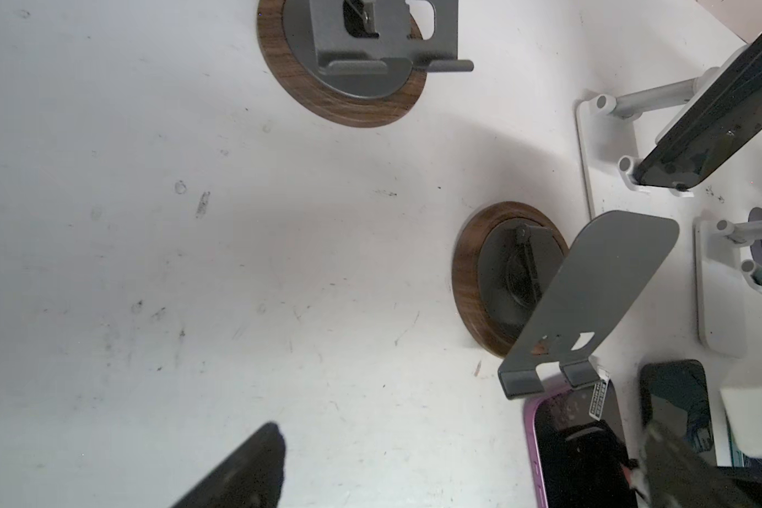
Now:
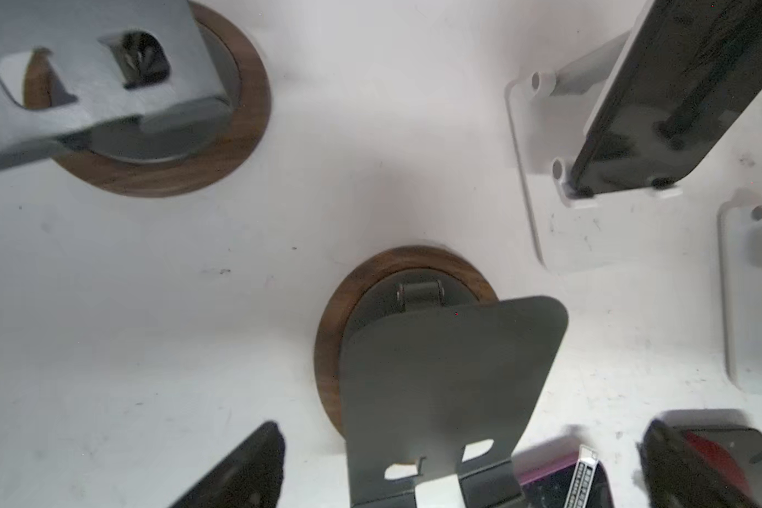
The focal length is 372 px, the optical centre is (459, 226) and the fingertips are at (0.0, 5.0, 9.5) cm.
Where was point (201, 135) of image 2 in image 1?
[392, 85]
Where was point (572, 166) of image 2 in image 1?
[640, 162]
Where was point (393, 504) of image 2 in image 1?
[526, 375]
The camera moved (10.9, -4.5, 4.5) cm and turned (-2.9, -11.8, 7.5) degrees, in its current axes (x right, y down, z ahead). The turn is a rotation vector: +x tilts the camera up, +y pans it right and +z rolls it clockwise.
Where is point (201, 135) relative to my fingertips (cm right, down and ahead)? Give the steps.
Same point in image 1: (392, 85)
Lens distortion: small
Without the rotation = (392, 85) rotated by (2.9, 11.8, -7.5) degrees = (450, 71)
Disparity in x = 450 - 201 = 249 px
Pixels from centre = 450 - 459 = -9 px
Depth = (focal length · move right - pixels from centre · move ahead) / disparity = (372 · 10.9 - (-9) · 4.5) / 249 = (4054.8 - (-40.5)) / 249 = 4095.3 / 249 = 16.4 cm
Right of the camera ≈ -11.4 cm
Down from the camera ≈ -3.8 cm
Offset = (right, down, depth) - fingertips = (-11.4, -3.8, 16.4) - (0.0, 5.0, 9.5) = (-11.4, -8.8, 6.9) cm
Would closing now pinch that exact spot? no
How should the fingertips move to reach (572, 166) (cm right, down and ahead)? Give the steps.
Same point in image 1: (640, 162)
Lens distortion: small
Without the rotation = (640, 162) rotated by (2.9, 11.8, -7.5) degrees = (737, 100)
Disparity in x = 737 - 572 = 165 px
Pixels from centre = 737 - 459 = 278 px
Depth = (focal length · move right - pixels from centre · move ahead) / disparity = (372 · 10.9 - 278 · 4.5) / 165 = (4054.8 - 1251) / 165 = 2803.8 / 165 = 17.0 cm
Right of the camera = (x - centre x) · depth / focal length = (572 - 459) · 17.0 / 372 = 5.2 cm
Down from the camera = (y - centre y) · depth / focal length = (166 - 226) · 17.0 / 372 = -2.7 cm
Offset = (right, down, depth) - fingertips = (5.2, -2.7, 17.0) - (0.0, 5.0, 9.5) = (5.2, -7.7, 7.5) cm
Would closing now pinch that exact spot? no
